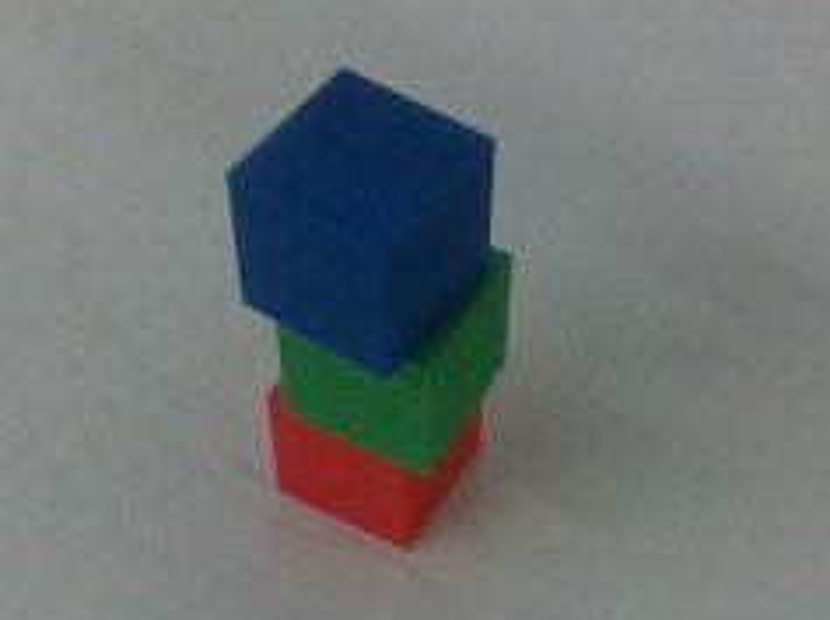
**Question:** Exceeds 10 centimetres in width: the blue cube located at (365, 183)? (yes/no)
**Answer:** no

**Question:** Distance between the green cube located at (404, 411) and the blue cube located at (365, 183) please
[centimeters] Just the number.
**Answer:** 7.5

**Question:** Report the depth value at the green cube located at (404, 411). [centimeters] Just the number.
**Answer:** 44.9

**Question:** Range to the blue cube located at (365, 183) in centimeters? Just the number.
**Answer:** 40.2

